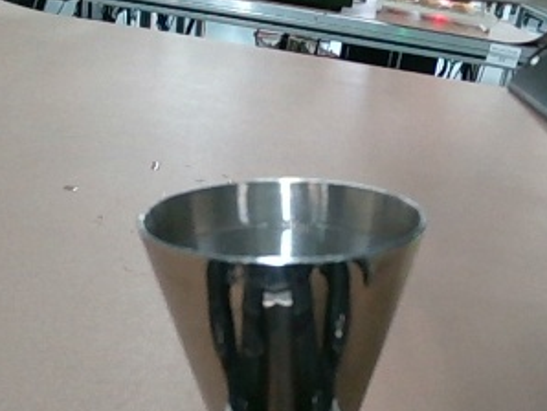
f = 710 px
The distance from the camera to point (x=492, y=347) is 40.9 cm.
The nearer to the camera, of point (x=540, y=362) and point (x=320, y=298), is point (x=320, y=298).
Relative to the camera, point (x=476, y=400) sits at a depth of 35.8 cm.
